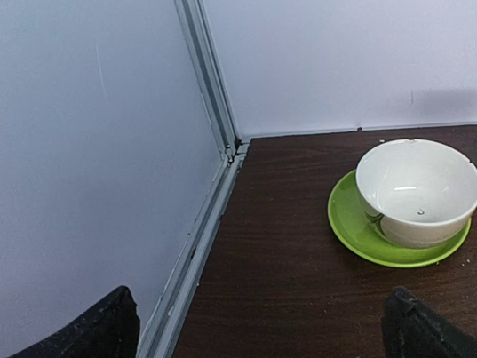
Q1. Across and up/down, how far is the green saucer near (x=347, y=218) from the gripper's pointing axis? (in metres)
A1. right by 0.089 metres; down by 0.092 metres

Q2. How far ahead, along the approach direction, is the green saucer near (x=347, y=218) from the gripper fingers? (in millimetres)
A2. 174 millimetres

